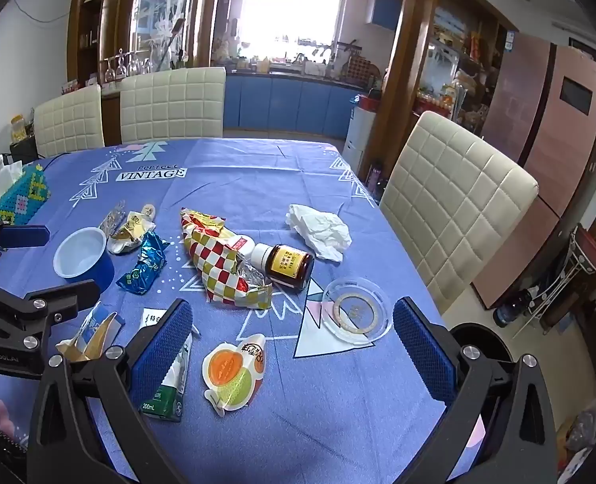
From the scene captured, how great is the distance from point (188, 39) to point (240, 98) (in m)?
1.675

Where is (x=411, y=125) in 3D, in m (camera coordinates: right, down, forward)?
(0.857, -0.865, 1.550)

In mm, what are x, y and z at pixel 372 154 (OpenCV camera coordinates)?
(670, -786, 2039)

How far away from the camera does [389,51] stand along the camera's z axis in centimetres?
267.5

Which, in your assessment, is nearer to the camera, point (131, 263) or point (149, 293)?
point (149, 293)

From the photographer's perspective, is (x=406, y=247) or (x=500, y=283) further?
(x=500, y=283)

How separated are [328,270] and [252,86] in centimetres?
300.8

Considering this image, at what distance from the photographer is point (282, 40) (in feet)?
8.065

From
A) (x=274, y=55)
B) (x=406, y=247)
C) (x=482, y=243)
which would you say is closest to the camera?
(x=482, y=243)

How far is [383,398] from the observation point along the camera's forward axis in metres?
0.205

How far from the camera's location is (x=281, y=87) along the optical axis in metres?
2.595

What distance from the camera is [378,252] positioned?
36.9 centimetres

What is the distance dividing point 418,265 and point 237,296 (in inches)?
19.93

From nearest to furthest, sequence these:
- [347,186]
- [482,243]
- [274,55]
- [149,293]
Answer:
[149,293], [482,243], [347,186], [274,55]

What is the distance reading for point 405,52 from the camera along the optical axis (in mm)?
1364

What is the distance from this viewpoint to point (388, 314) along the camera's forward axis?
0.285m

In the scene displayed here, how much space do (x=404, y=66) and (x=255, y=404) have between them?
2.182 metres

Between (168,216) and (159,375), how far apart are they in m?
0.338

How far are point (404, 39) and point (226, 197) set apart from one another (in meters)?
1.991

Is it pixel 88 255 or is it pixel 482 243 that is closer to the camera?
pixel 88 255

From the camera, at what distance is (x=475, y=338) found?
1.226 feet

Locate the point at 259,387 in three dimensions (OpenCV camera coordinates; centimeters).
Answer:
(-3.6, 13.7, 20.0)

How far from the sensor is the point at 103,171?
43.7 centimetres
